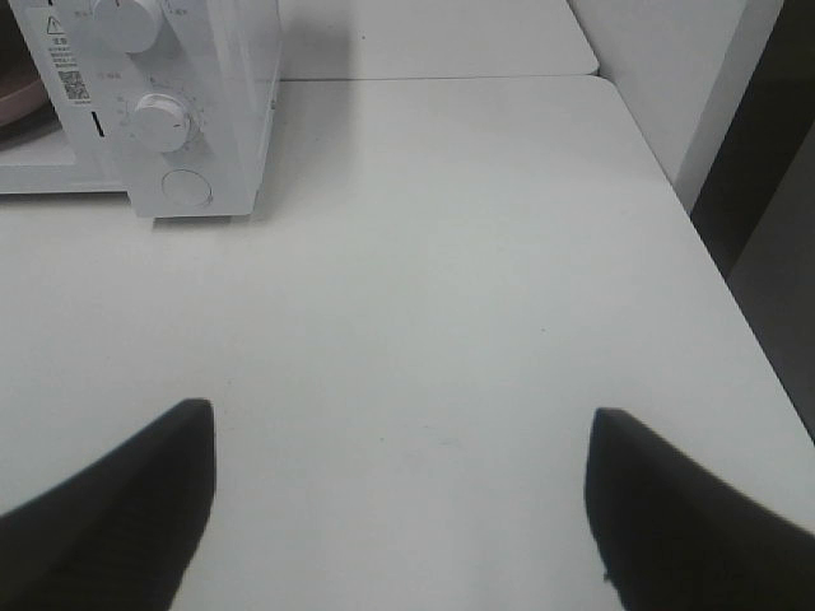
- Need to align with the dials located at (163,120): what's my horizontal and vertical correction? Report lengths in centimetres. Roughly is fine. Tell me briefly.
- Just 15 cm to the left and 2 cm up.
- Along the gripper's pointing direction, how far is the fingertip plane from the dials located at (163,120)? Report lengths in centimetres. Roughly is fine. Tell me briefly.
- 34 cm from the fingertips.
